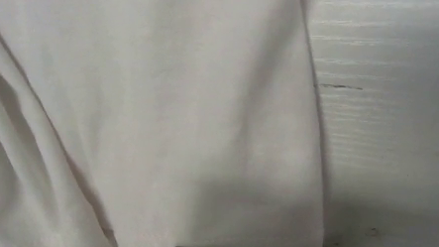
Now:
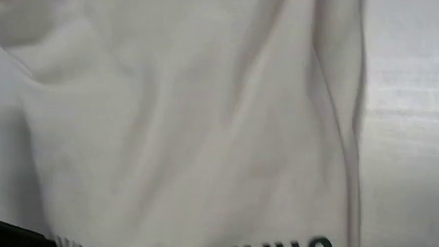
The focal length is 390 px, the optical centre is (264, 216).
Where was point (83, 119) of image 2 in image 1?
out of view
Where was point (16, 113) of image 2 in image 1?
out of view
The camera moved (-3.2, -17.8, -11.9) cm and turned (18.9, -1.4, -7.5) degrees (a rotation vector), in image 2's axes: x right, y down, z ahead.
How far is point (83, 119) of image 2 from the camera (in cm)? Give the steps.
In image 1: out of view, so can't triangulate
Depth by eye ≈ 28.0 cm
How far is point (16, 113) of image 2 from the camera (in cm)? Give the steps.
In image 1: out of view, so can't triangulate
Depth by eye ≈ 32.4 cm
